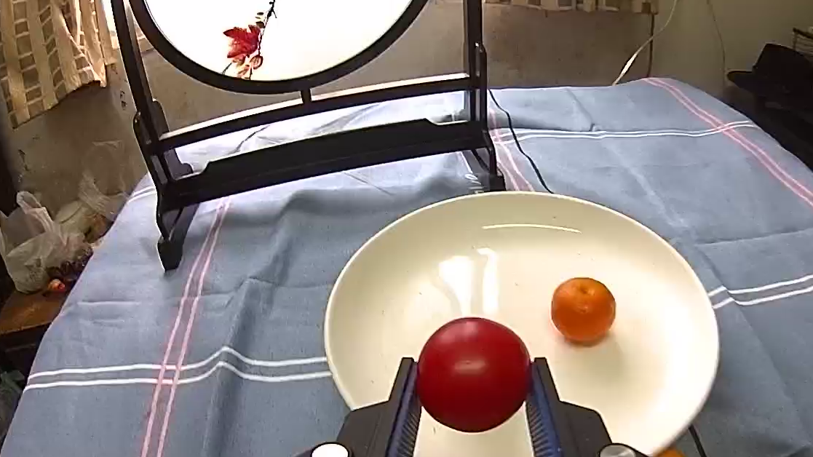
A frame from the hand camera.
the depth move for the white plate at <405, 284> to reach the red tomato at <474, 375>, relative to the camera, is closer
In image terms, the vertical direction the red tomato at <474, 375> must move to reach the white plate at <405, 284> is up.
